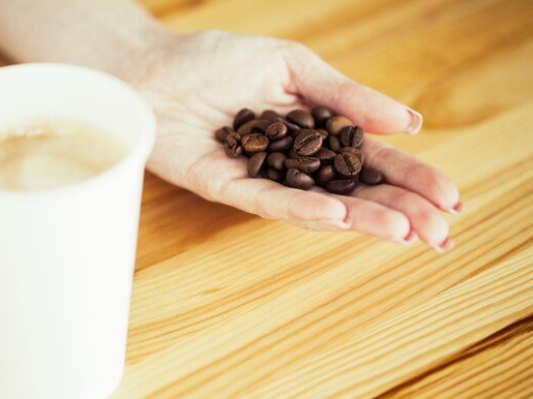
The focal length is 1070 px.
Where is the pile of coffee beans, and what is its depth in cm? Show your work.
Position in the image: (300, 148)
Edges: (215, 131), (383, 177)
Apparent size = √((383 − 215)² + (177 − 131)²) = 174 px
Actual size ≈ 8.2 cm
Depth = focal length × actual size ÷ apparent size = 1070 × 8.2 ÷ 174 = 50.4 cm
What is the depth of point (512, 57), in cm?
66.4
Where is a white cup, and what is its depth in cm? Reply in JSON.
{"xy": [40, 237], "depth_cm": 37.2}
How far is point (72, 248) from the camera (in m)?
0.382
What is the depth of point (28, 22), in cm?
61.2
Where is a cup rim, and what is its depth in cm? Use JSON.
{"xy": [37, 66], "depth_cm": 40.9}
